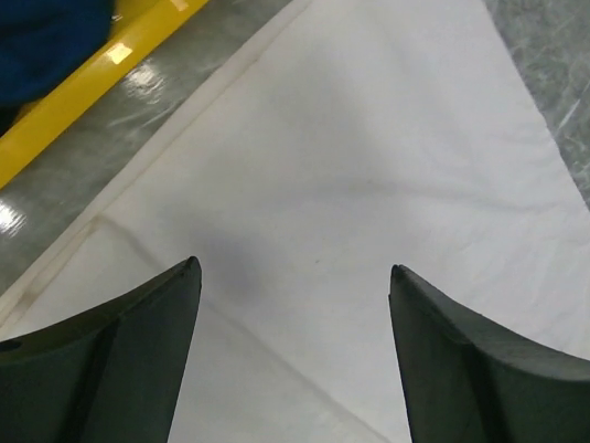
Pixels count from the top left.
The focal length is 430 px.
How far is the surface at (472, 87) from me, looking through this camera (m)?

0.316 metres

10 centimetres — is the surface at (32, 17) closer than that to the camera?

no

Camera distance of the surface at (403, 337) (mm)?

130 millimetres

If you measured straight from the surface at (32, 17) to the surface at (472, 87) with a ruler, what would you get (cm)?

27.8 centimetres

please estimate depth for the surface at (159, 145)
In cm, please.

23.7 centimetres

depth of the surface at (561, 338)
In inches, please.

17.2 inches

